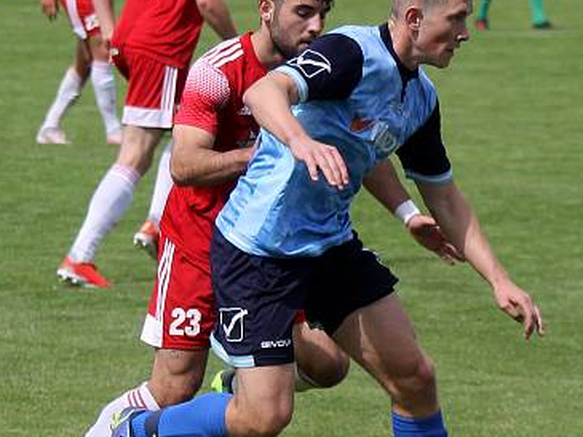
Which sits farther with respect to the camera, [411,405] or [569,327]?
[569,327]

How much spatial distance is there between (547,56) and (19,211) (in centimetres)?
1889

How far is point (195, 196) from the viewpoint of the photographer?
1495 cm

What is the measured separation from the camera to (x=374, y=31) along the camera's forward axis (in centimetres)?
1345

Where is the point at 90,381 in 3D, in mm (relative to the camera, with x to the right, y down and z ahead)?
(-914, 743, 19473)

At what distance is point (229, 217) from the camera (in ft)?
44.9

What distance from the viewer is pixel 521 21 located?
2223 inches

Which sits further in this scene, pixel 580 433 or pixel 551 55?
pixel 551 55

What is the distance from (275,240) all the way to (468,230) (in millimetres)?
999

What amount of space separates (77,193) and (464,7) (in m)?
17.5

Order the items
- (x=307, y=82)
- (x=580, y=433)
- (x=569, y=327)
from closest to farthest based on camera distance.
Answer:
1. (x=307, y=82)
2. (x=580, y=433)
3. (x=569, y=327)

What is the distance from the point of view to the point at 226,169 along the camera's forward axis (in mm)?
13802

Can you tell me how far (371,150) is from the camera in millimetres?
13532

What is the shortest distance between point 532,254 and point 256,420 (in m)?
13.0

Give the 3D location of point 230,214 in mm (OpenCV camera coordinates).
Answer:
(-194, -13, 13699)

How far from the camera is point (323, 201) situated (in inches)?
532

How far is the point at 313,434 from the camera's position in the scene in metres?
17.8

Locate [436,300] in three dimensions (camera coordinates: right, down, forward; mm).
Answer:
(812, 459, 23943)

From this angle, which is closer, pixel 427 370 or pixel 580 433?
pixel 427 370

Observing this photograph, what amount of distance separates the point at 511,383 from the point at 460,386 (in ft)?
0.89

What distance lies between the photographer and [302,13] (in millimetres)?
14531

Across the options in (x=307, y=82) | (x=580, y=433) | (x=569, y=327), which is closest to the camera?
(x=307, y=82)

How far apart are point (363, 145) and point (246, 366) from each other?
2.59ft
